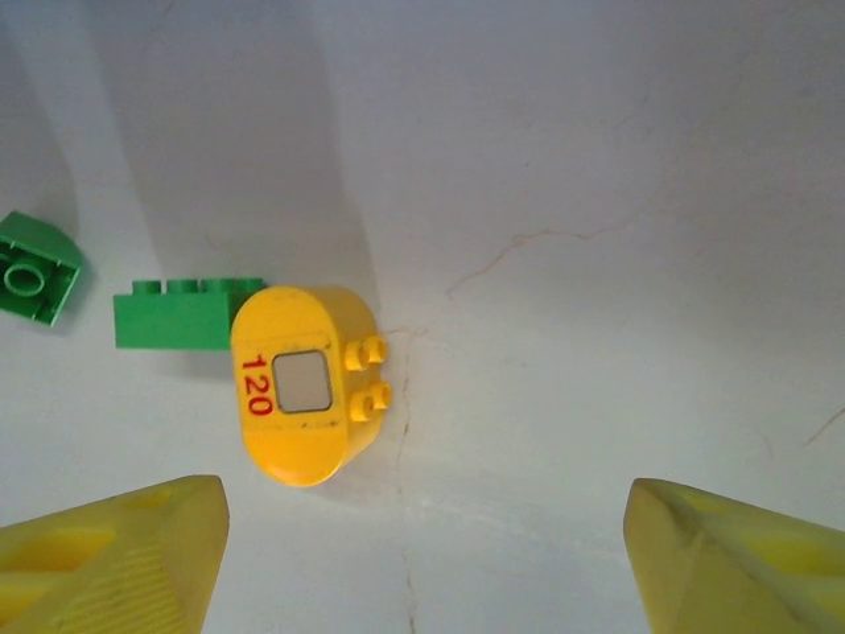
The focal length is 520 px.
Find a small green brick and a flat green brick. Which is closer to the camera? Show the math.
Small green brick: pixel (33, 271), depth ≈ 20.6 cm
Flat green brick: pixel (178, 313), depth ≈ 17.2 cm
Depths: 17.2 < 20.6
Closer to the camera: flat green brick
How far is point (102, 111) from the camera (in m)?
0.215
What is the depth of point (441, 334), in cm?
17.8
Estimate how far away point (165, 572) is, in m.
0.074
